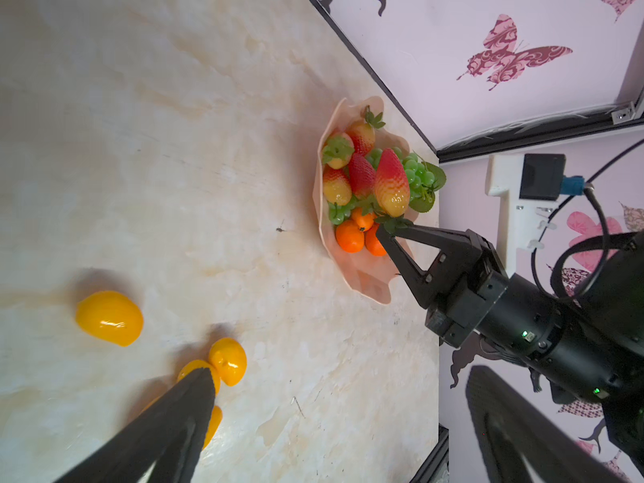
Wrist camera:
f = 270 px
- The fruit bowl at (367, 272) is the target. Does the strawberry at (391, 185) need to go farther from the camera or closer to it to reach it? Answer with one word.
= farther
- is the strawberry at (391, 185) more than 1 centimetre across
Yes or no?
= yes
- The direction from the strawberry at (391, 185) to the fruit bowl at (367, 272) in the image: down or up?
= down
